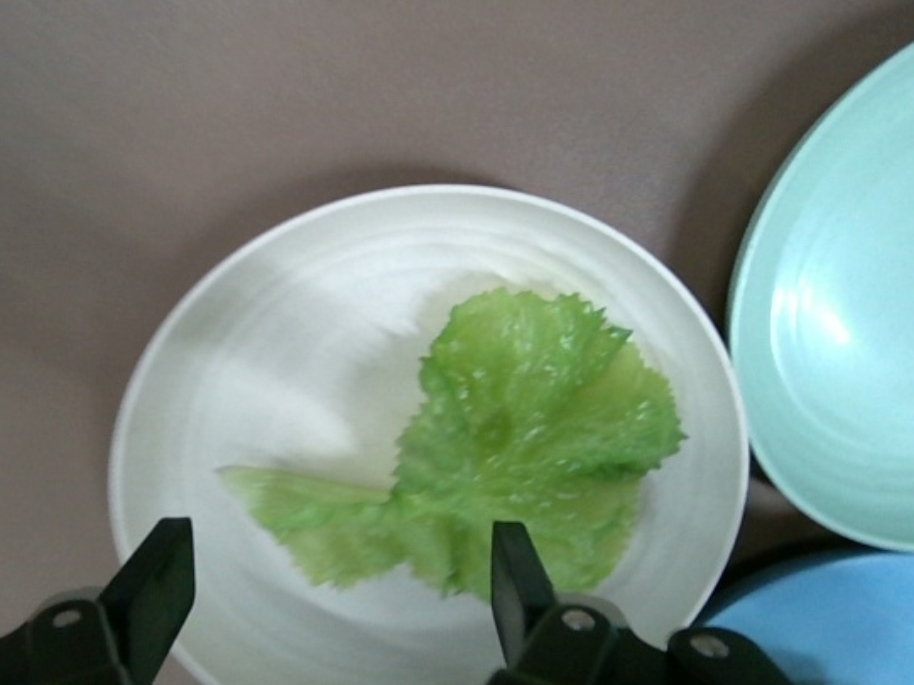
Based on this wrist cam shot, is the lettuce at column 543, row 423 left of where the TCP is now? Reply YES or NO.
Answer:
NO
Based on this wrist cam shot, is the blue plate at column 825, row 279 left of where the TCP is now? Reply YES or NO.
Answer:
NO
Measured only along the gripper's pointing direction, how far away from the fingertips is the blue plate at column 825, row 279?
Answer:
3.1 inches
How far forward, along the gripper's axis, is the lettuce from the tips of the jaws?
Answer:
3.1 inches
